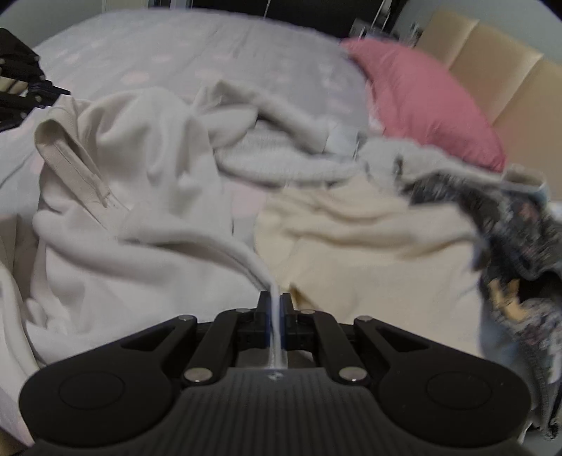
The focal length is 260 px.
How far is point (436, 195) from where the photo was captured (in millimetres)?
248

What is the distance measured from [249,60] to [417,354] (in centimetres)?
84.4

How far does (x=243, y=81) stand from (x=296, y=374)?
677 millimetres

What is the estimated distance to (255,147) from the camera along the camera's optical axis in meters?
0.422

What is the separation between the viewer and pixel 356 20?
147.7 cm

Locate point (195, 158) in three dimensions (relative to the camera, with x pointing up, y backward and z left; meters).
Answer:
(0.093, -0.293, 0.095)

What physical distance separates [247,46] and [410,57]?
1.950 feet

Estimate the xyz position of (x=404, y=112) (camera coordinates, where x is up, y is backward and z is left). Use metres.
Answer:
(0.355, -0.626, -0.370)

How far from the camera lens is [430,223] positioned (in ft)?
0.747

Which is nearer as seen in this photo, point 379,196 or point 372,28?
point 379,196

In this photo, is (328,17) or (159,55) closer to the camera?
(159,55)

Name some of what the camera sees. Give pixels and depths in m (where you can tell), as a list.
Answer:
- white sweatshirt (140,196)
- cream garment (368,245): 0.264 m
- pink pillow (421,98): 0.618 m
- beige headboard (498,87)
- dark floral garment (520,238)
- grey garment (291,161): 0.428 m

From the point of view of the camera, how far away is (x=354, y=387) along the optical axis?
5.4 centimetres

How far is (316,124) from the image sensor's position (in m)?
0.455

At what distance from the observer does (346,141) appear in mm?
489

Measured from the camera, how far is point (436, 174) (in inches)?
10.31

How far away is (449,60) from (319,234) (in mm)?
1312

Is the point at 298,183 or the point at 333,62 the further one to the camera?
the point at 333,62
